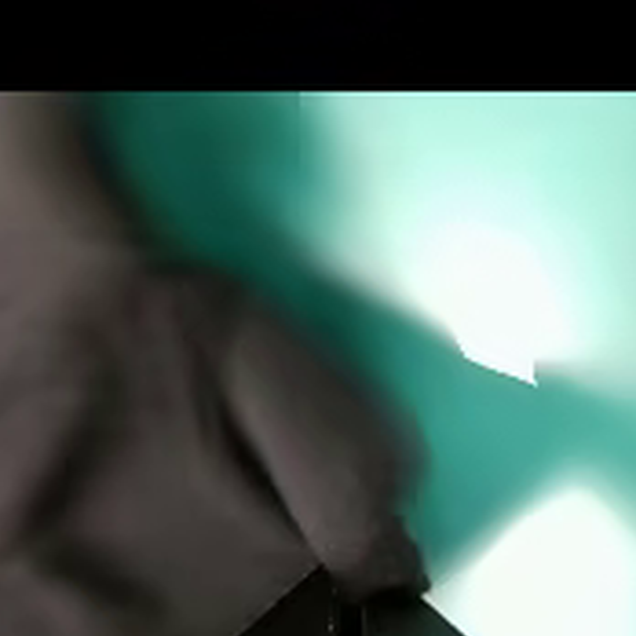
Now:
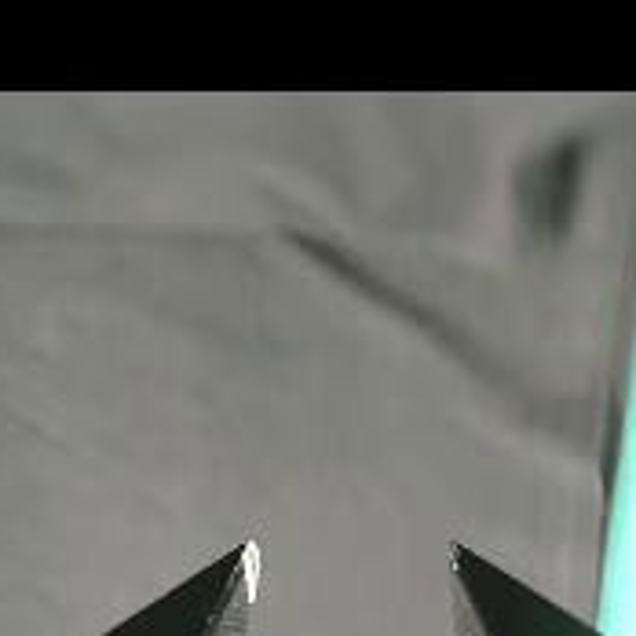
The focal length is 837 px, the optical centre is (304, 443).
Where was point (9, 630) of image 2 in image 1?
out of view
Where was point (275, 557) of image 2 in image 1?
out of view
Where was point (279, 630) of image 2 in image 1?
out of view
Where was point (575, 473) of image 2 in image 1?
out of view
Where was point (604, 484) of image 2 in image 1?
out of view
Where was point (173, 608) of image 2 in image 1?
on the gripper
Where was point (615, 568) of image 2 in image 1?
out of view
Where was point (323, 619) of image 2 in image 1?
out of view
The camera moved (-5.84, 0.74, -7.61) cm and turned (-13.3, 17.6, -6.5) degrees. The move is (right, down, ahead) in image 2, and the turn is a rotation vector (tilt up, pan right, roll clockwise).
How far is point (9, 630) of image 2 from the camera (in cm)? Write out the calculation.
Same point in image 1: out of view, so can't triangulate
Depth by eye ≈ 42.4 cm
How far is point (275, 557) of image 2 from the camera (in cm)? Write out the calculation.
Same point in image 1: out of view, so can't triangulate
Depth by eye ≈ 36.0 cm
